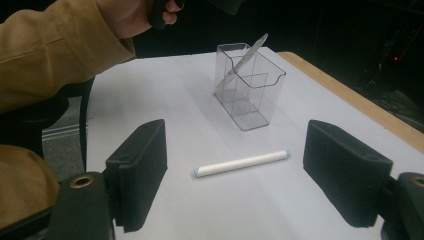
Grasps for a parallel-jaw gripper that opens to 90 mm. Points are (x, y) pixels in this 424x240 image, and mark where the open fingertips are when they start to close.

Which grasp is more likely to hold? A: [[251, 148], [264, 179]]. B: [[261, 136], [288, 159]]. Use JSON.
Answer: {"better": "A", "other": "off_balance"}

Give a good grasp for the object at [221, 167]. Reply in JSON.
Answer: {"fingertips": [[240, 156], [249, 173]]}

